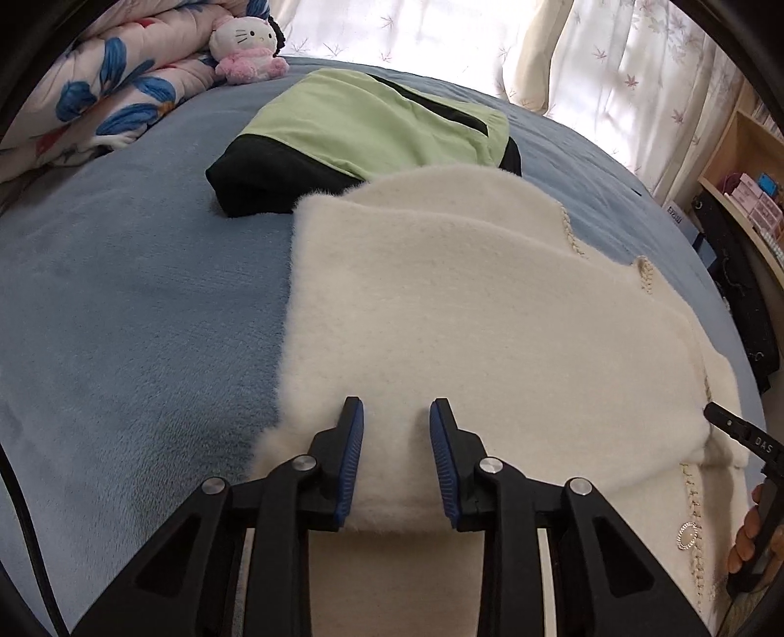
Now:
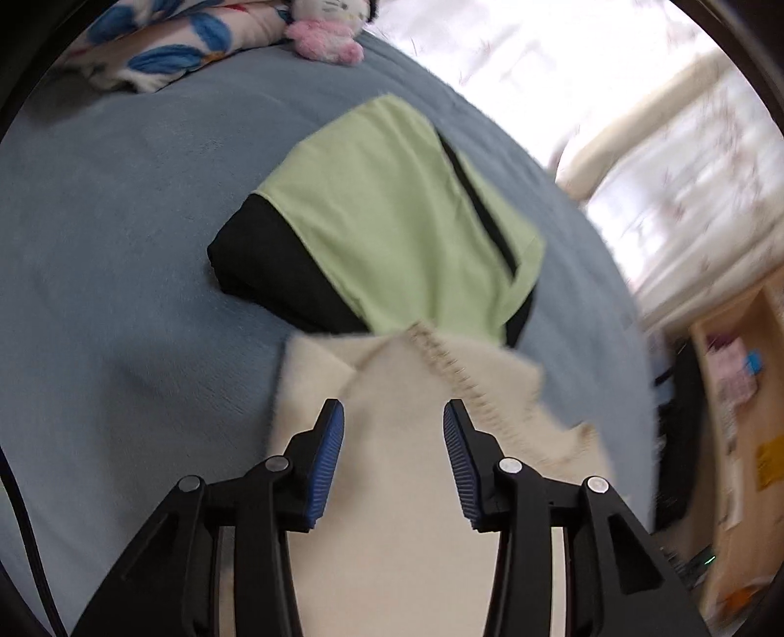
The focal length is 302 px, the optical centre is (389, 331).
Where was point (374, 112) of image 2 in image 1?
[312, 77]
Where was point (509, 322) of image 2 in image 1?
[502, 164]
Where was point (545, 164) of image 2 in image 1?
[495, 94]
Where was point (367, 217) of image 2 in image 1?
[333, 122]
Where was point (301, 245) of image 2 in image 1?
[282, 145]
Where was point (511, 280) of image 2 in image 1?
[484, 135]
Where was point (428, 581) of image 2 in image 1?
[552, 417]
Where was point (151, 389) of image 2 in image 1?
[168, 290]
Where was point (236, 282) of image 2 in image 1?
[237, 190]
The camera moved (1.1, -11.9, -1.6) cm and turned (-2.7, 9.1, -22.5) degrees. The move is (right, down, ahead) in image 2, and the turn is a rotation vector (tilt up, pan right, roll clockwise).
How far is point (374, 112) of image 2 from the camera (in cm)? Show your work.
In image 1: (312, 77)
Lens distortion: too large to triangulate
Estimated depth ≈ 26.7 cm
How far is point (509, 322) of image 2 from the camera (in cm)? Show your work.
In image 1: (502, 164)
Lens distortion: too large to triangulate
Estimated depth ≈ 27.7 cm
